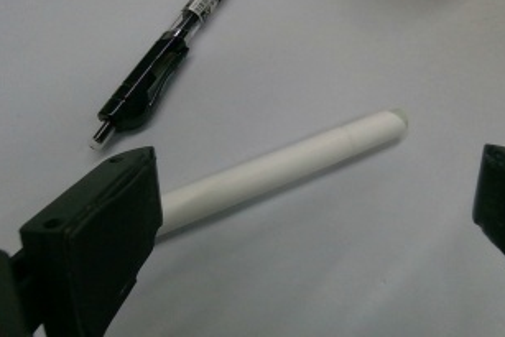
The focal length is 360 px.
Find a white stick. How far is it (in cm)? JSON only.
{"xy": [264, 175], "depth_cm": 13.1}
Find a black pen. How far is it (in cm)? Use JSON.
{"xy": [127, 109], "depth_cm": 13.8}
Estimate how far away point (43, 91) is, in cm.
14.9
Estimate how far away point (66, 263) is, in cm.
5.7
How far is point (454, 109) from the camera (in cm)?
16.8
